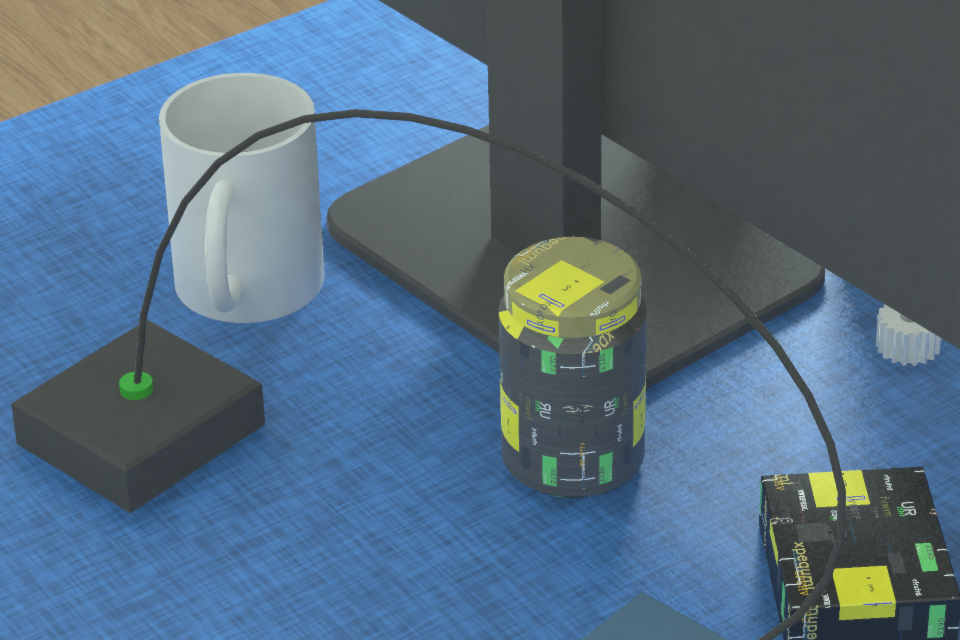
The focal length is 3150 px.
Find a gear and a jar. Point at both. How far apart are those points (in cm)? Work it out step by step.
Gear: pixel (904, 339), depth ≈ 150.8 cm
Jar: pixel (572, 367), depth ≈ 138.9 cm
Gap across the image ≈ 16.3 cm
Depth gap = 150.8 − 138.9 = 11.9 cm
Distance = √(gap across the image² + depth gap²) = √(16.3² + 11.9²) = 20.2 cm
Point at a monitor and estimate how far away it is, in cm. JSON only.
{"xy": [716, 116], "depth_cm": 145.3}
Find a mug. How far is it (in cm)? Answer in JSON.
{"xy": [248, 203], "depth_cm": 151.4}
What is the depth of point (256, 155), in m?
1.50
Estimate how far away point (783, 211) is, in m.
1.44
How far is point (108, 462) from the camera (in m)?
1.43
